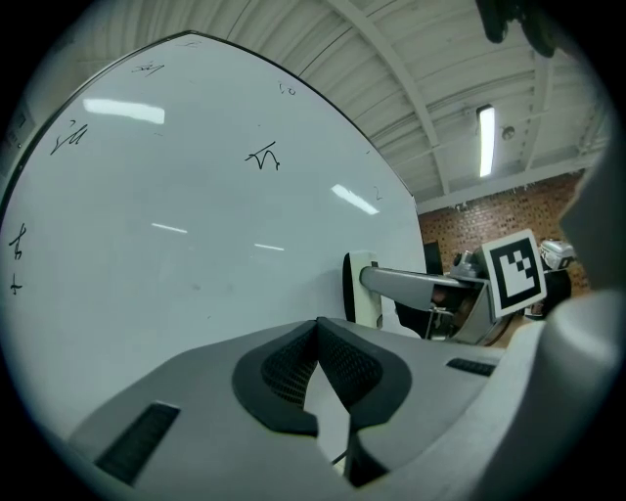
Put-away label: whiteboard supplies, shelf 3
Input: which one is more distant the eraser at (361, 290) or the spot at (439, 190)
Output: The spot at (439, 190)
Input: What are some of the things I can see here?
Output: Gripper, white board, scribbles, patterned square marker, brick wall, ceiling light.
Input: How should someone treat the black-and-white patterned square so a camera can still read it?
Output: Keep it clean, flat and uncovered.
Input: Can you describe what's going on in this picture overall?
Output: A wide fisheye view looks past a grey gripper toward a big glossy white surface with a few dark scribbles on it. To the right there is a black-and-white square marker on a piece of equipment, with a brick wall behind it. A pale ceiling with beams and a bright light is overhead.
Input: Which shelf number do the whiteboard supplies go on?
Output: They go on shelf 3.
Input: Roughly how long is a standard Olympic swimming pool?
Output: An Olympic swimming pool is 50 metres long.
